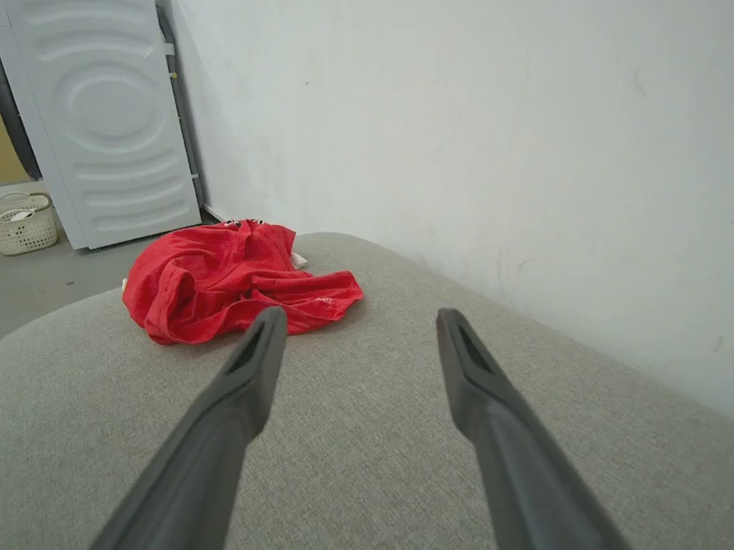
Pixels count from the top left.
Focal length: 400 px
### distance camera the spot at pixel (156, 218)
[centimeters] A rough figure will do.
161 cm

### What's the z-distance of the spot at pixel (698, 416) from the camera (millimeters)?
316 mm

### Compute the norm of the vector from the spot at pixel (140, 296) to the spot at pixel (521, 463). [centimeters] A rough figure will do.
41 cm

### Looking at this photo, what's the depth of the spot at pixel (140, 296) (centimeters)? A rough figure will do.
39 cm

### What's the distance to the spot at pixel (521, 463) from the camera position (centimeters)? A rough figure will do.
6 cm

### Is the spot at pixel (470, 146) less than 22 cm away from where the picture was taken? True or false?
false

